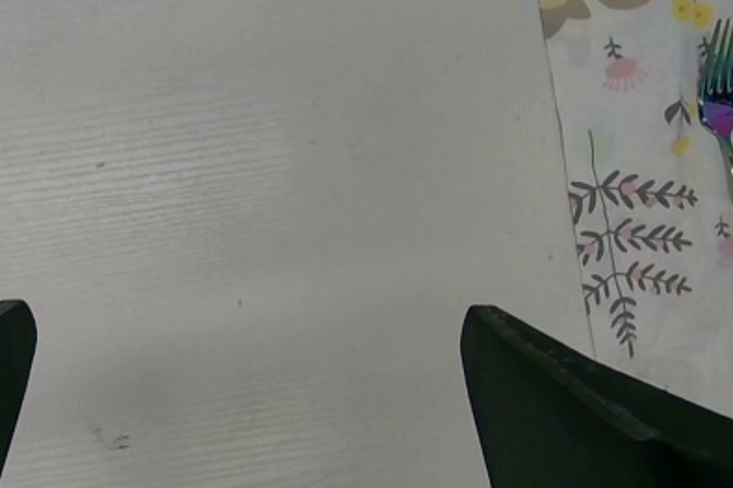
In gripper-forward terms, how far away is the fork @ [720, 65] from the tips? Report lengths in millimeters. About 237 mm, forward only.
am i left of the fork @ [720, 65] Yes.
